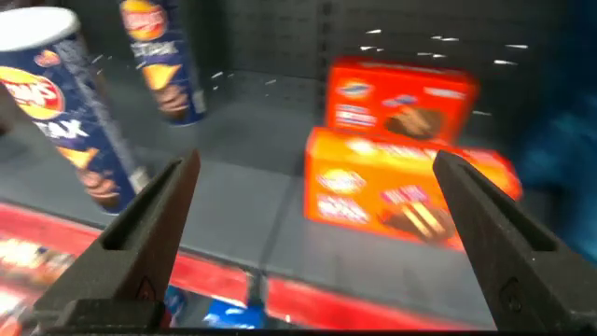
the point at <109, 259> camera distance ... 7.3 cm
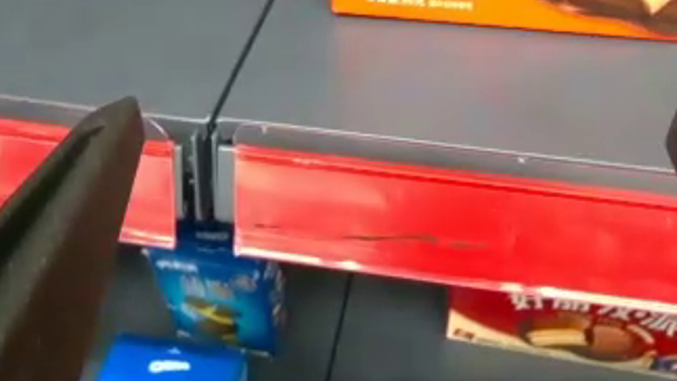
the point at <89, 235> camera distance ... 9.9 cm
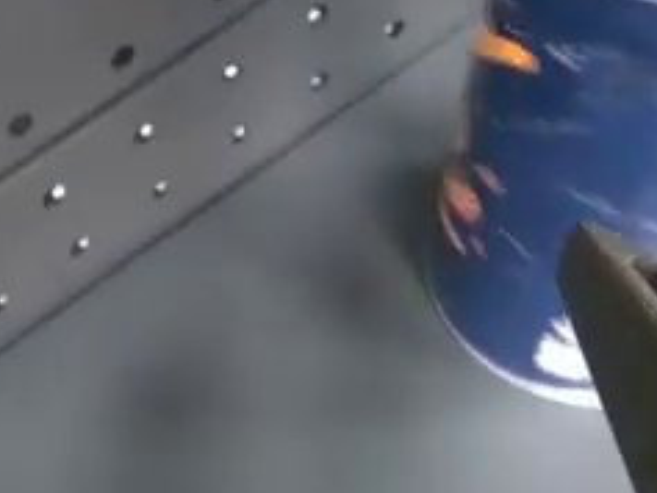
the point at <361, 430> camera distance ... 21.3 cm
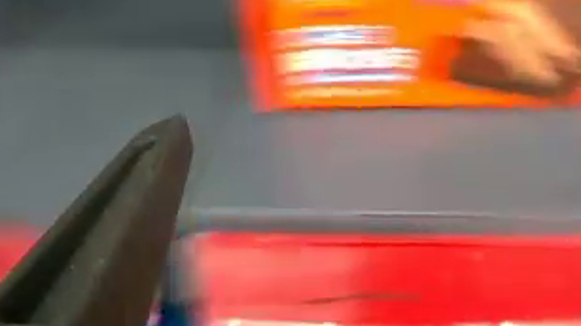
the point at <392, 46> camera distance ... 28.5 cm
